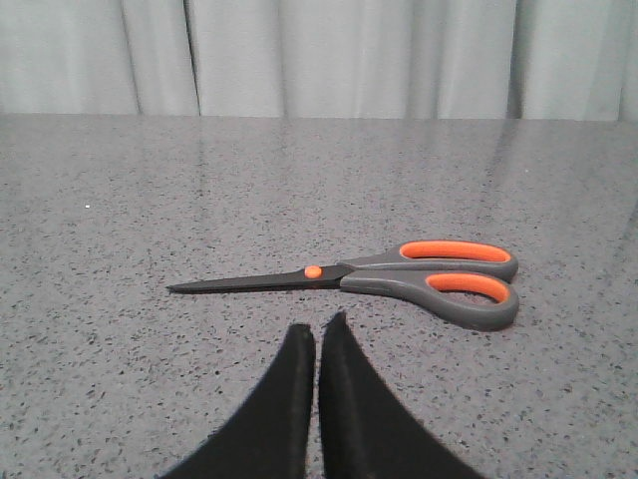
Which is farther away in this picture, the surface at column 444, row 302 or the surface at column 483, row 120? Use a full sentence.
Comparing the surface at column 483, row 120 and the surface at column 444, row 302, the more distant object is the surface at column 483, row 120.
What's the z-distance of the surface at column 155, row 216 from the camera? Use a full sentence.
The depth of the surface at column 155, row 216 is 357 mm.
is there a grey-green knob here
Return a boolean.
false
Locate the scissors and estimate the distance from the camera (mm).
column 399, row 279, 272 mm
